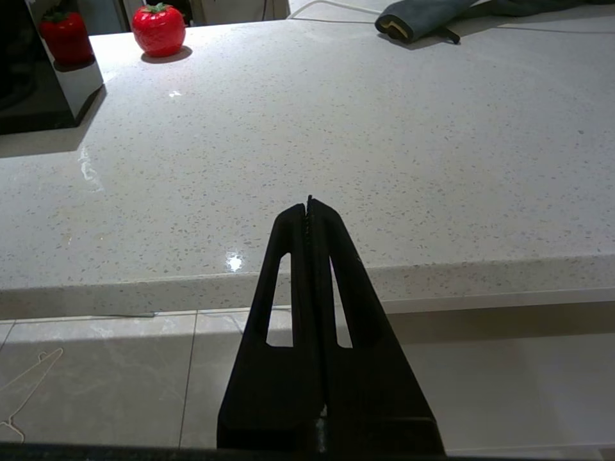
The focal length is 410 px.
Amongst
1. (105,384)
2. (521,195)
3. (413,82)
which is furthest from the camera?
(105,384)

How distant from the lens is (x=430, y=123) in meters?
0.459

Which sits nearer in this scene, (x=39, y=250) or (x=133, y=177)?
(x=39, y=250)

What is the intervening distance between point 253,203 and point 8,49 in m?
0.307

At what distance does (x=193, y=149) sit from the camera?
42.5 centimetres

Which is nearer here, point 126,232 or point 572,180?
point 126,232

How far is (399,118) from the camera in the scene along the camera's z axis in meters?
0.468

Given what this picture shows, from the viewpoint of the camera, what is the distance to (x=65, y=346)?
119.6 cm

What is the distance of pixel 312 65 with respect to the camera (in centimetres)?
57.9

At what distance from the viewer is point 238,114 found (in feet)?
1.570

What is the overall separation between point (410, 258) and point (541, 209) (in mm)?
127

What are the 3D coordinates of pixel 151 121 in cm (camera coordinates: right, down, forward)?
(-18.3, -12.7, 46.9)

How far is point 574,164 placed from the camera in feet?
1.321

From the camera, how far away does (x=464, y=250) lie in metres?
0.323

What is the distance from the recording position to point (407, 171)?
1.296ft

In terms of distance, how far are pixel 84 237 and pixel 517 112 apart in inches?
18.15

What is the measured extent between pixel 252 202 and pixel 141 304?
126 mm

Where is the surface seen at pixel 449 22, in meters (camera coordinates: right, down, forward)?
(0.229, -0.340, 0.691)

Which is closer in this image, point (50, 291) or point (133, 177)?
point (50, 291)

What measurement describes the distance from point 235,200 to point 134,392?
3.220 ft

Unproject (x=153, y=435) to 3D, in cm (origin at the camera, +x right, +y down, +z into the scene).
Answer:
(-40.1, 53.1, 103.5)

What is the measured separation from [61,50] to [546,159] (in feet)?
1.677

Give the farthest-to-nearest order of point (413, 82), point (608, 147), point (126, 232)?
point (413, 82)
point (608, 147)
point (126, 232)
